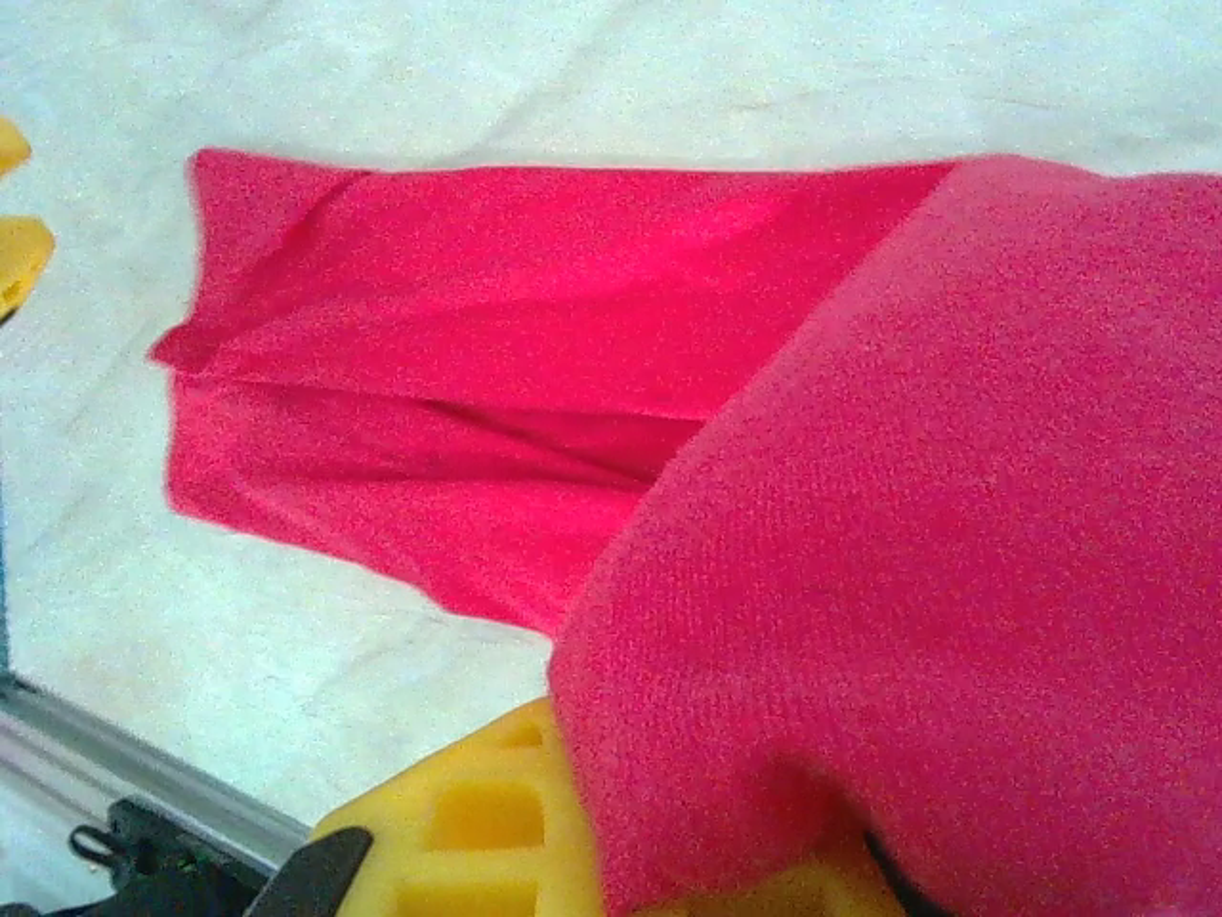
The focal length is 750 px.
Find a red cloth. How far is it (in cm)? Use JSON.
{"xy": [443, 373], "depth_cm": 33.2}
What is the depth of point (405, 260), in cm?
34.2
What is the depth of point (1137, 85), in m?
0.218
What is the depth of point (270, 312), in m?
0.390
